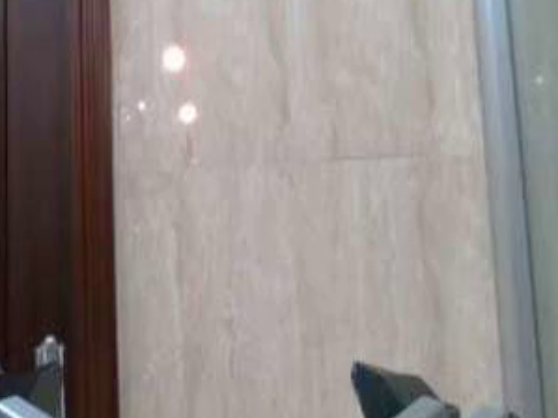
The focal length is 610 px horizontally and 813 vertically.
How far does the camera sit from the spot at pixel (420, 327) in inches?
About 33 inches.

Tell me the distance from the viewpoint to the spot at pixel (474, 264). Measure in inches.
About 33 inches.

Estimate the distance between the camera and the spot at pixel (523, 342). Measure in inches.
About 32 inches.

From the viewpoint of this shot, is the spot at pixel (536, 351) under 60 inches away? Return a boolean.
True

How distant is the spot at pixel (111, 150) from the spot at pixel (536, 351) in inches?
About 23 inches.

